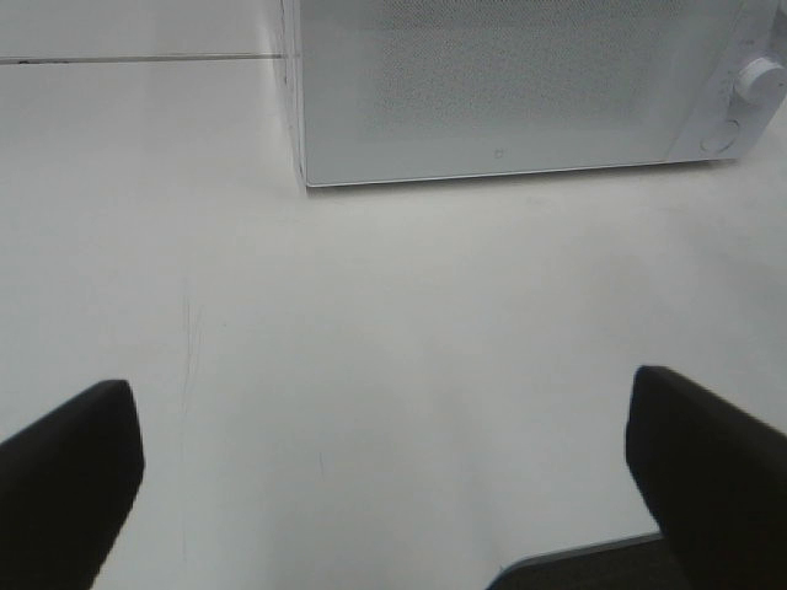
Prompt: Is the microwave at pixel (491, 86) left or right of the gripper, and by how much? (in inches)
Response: Close to 3.4 in to the right.

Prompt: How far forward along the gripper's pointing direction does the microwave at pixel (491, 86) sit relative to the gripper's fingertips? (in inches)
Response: Looks like 16.1 in.

